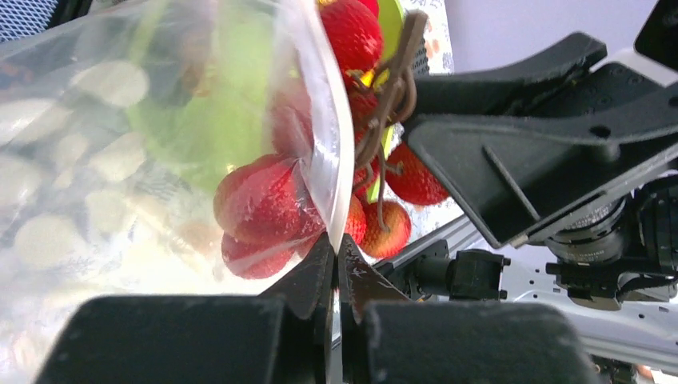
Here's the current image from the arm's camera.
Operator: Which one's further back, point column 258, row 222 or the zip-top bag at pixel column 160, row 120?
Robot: the zip-top bag at pixel column 160, row 120
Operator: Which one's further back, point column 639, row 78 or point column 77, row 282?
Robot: point column 77, row 282
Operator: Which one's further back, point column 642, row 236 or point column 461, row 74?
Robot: point column 642, row 236
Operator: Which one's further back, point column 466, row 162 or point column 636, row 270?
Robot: point column 636, row 270
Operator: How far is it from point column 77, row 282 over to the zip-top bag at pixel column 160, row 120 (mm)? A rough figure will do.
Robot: 143 millimetres
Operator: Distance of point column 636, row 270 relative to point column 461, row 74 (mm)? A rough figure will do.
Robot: 193 millimetres
